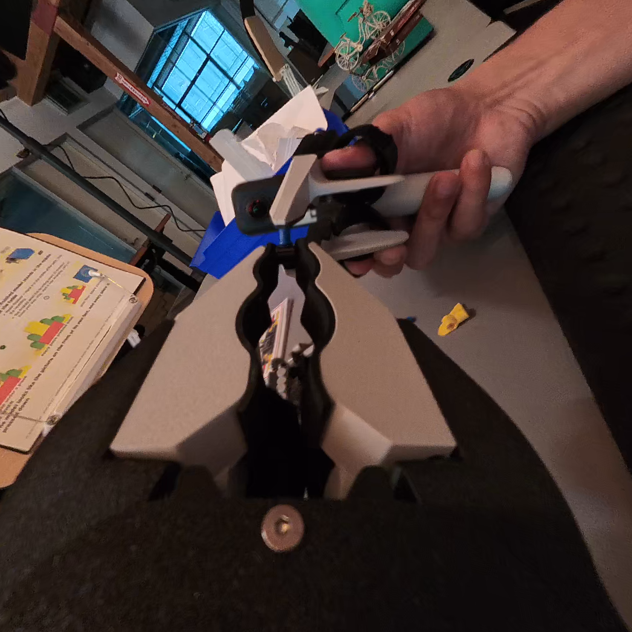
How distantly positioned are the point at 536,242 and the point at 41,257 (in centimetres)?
63.0

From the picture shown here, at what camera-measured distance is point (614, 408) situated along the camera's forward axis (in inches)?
5.72

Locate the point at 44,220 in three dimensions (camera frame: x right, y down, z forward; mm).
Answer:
(-3189, -1127, 3686)

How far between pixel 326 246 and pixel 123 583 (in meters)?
0.156

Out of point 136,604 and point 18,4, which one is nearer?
point 136,604

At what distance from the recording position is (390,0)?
3.225 ft

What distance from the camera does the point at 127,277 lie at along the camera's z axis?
53.9 centimetres

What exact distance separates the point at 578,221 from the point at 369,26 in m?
1.117

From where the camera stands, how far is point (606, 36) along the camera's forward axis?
0.645 feet

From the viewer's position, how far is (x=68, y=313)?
0.470 metres

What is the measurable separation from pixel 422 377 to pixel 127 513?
6.3 centimetres

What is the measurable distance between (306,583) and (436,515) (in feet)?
0.070

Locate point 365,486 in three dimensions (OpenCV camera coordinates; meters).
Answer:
(0.008, 0.028, 0.061)

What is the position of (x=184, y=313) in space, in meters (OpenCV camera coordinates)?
(-0.038, -0.001, 0.096)

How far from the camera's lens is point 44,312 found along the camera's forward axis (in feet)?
1.506

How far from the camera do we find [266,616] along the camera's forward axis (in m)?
0.045

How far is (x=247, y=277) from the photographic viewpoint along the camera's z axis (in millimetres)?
111

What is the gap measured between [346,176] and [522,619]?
175 millimetres

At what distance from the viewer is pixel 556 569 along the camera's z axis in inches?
2.17

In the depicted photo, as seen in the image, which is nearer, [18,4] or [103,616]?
[103,616]
